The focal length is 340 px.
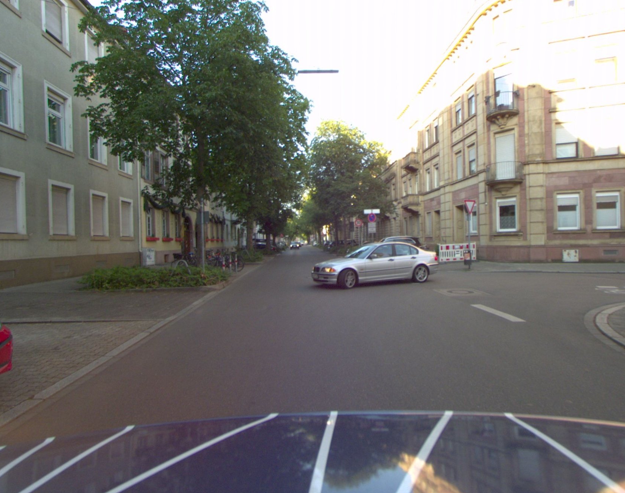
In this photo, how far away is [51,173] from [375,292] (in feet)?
42.3

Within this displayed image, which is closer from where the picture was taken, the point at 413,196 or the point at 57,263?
the point at 57,263

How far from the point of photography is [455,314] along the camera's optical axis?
6.95 m

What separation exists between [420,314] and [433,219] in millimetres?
20731

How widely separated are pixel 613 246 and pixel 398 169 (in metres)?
21.9

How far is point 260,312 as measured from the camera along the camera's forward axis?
317 inches

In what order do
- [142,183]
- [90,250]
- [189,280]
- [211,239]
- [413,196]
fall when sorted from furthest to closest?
[211,239] → [413,196] → [142,183] → [90,250] → [189,280]

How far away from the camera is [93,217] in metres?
16.4

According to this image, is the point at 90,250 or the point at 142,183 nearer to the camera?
the point at 90,250

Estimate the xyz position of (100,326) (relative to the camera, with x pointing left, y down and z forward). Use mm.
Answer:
(4264, 1634, 7260)

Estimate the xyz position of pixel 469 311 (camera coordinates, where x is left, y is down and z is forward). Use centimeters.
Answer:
(-349, 142, 725)

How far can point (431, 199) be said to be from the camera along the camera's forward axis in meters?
26.3

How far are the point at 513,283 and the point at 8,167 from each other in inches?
670

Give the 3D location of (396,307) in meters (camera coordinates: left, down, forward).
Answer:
(-2.02, 1.43, 7.88)

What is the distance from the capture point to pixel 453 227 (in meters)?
22.7

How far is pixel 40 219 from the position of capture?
12955 millimetres

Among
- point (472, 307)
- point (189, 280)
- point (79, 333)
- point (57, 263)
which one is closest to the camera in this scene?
point (79, 333)

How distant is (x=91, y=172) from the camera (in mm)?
16062

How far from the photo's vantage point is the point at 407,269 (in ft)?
35.6

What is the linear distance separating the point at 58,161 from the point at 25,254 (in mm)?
3964

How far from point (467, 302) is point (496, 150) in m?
13.0

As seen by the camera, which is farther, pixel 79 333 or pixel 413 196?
pixel 413 196

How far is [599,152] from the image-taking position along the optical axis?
15.6 metres
